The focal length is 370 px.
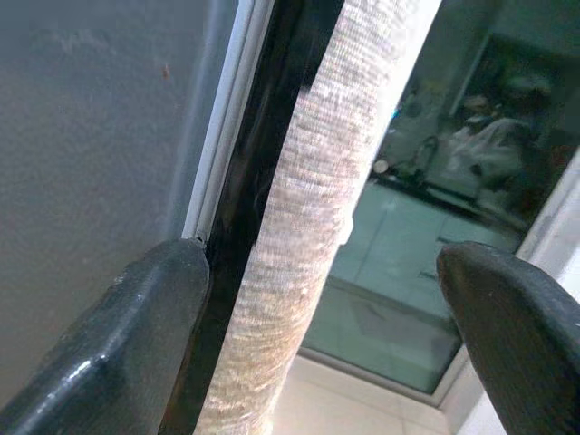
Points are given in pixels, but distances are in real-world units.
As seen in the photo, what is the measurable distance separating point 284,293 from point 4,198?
85 millimetres

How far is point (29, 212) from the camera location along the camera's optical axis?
10.3cm

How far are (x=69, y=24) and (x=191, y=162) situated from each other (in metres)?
0.044

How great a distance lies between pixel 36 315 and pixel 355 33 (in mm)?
125

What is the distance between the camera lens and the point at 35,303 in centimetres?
11.0

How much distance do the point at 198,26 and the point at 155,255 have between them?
0.186 ft

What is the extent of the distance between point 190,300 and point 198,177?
0.032 m

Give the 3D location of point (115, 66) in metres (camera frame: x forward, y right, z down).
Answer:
(0.091, -0.044, -0.038)

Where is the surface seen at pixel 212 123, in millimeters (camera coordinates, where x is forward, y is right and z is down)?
(93, -20, -25)

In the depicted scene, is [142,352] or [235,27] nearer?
[142,352]

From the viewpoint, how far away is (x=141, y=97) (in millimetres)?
92

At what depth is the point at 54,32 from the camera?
9.1cm

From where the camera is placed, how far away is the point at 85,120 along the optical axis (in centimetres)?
9.4

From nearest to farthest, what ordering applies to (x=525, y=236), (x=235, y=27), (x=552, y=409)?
(x=552, y=409)
(x=235, y=27)
(x=525, y=236)

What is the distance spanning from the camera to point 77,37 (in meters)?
0.090

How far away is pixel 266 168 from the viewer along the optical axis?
0.317 ft

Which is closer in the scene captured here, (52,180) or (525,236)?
(52,180)

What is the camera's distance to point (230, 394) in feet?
0.411

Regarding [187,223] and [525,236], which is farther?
[525,236]

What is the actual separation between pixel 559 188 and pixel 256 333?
1.229m

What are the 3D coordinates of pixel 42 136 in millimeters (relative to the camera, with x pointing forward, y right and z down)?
(96, -66, -22)

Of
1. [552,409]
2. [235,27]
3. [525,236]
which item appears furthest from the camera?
[525,236]

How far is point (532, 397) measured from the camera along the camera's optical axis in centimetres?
6.5
